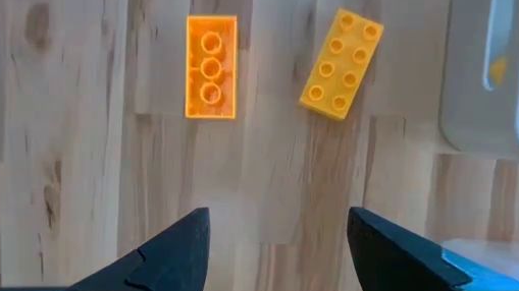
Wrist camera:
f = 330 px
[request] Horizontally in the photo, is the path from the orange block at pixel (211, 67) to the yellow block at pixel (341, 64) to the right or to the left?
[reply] right
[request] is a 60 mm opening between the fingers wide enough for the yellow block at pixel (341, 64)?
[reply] yes
